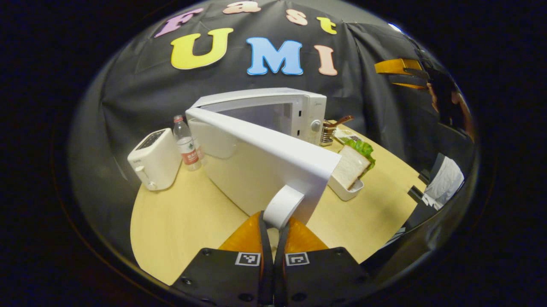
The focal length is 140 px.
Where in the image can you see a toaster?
(154,158)

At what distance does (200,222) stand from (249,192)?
22.7 centimetres

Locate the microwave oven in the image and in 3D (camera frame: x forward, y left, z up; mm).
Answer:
(273, 113), at (554, -2, 206)

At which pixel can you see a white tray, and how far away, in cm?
(346,190), 33.5 cm

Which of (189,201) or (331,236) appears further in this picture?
(189,201)

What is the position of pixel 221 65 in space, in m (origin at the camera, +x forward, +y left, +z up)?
(0.540, 0.276, 0.550)

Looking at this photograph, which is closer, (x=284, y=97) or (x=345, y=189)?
(x=345, y=189)

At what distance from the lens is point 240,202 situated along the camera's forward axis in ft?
0.935

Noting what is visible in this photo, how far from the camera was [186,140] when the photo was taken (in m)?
0.415

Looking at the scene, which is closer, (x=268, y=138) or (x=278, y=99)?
(x=268, y=138)

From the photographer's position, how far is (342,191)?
35.1 centimetres

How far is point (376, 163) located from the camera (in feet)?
1.673

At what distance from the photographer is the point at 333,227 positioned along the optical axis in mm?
284

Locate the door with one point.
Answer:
[260,168]

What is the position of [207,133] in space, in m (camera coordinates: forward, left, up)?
(0.220, 0.116, 0.046)

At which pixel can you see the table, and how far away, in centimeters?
(179,221), 27.9 centimeters

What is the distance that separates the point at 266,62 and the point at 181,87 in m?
0.499

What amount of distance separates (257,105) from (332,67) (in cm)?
83.3

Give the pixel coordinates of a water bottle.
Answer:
(186, 143)

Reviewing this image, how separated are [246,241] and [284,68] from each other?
917 millimetres

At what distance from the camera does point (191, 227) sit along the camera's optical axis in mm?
271

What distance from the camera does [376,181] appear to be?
41.3 cm

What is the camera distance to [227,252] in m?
0.064
